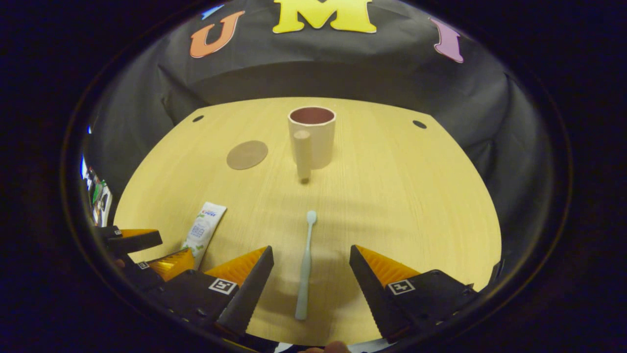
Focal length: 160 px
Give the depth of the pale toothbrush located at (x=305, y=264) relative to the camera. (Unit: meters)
0.169 meters
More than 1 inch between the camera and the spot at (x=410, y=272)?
Yes
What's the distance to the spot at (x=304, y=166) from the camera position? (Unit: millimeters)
224 millimeters
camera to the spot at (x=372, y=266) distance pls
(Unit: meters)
0.100 meters
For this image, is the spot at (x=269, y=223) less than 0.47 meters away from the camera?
Yes
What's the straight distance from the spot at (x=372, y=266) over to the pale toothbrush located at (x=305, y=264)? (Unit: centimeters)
9.8 centimeters
